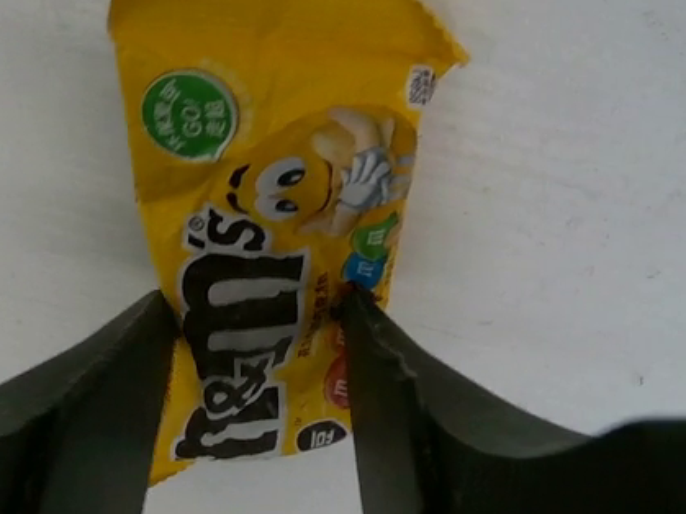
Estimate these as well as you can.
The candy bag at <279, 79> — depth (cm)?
10.7 cm.
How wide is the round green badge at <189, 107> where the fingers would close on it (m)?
Around 0.016 m across.
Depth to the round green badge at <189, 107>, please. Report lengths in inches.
About 4.3 in.
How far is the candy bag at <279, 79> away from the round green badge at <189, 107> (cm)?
It comes to 1.6 cm.
